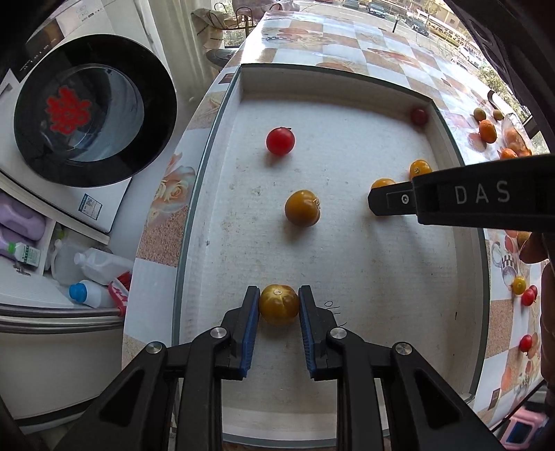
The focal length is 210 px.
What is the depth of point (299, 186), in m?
0.150
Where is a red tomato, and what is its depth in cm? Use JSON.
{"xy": [280, 139], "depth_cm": 14.4}
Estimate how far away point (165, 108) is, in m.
0.377
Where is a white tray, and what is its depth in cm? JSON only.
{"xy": [395, 279], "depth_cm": 13.1}
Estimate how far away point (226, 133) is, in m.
0.156
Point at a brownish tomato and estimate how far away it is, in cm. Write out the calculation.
Pixel: (278, 303)
Opposite edges: (276, 325), (281, 284)
Apparent size = sqrt((281 - 276)^2 + (325 - 284)^2) = 41 px
Real size ≈ 2.3 cm
Distance = focal length * real size / apparent size = 210 * 2.3 / 41 = 11.8 cm
